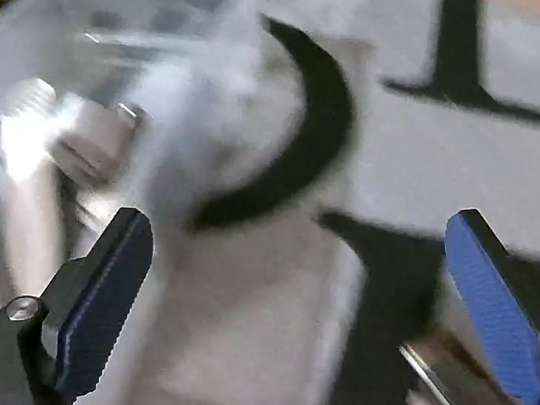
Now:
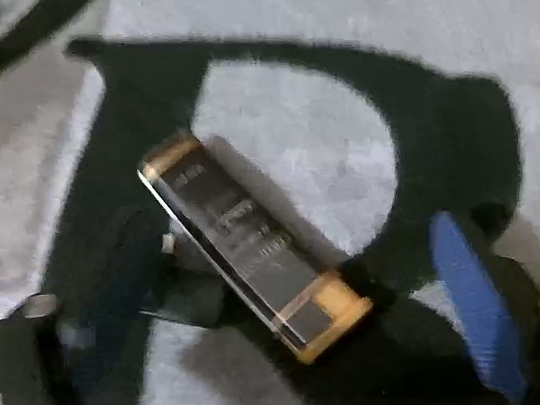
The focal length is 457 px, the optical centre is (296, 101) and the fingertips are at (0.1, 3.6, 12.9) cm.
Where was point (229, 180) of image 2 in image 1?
[479, 373]
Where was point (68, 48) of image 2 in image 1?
[319, 218]
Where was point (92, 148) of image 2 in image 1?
[359, 326]
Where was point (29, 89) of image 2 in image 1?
[281, 249]
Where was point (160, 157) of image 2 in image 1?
[429, 348]
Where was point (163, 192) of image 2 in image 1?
[433, 380]
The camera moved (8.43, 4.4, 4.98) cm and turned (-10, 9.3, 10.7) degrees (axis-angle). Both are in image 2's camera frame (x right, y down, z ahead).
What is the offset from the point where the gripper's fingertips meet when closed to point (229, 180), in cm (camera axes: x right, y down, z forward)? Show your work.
In image 1: (479, 373)
Lens distortion: too large to triangulate
Estimated depth ≈ 13.7 cm
Right of the camera = (x − centre x) × depth ÷ focal length = (229 − 296) × 13.7 ÷ 457 = -2.0 cm
Down from the camera = (y − centre y) × depth ÷ focal length = (180 − 101) × 13.7 ÷ 457 = 2.4 cm
From the fingertips = (right, down, depth) − fingertips = (-2.0, 2.4, 13.7) − (0.1, 3.6, 12.9) = (-2.1, -1.2, 0.8) cm
Between the fingers? maybe
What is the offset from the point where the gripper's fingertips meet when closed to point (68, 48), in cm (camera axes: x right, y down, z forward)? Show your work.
In image 1: (319, 218)
Lens distortion: too large to triangulate
Estimated depth ≈ 19.0 cm
Right of the camera ≈ -10.5 cm
Down from the camera ≈ -2.4 cm
From the fingertips = (right, down, depth) − fingertips = (-10.5, -2.4, 19.0) − (0.1, 3.6, 12.9) = (-10.6, -6.0, 6.1) cm
Between the fingers? no
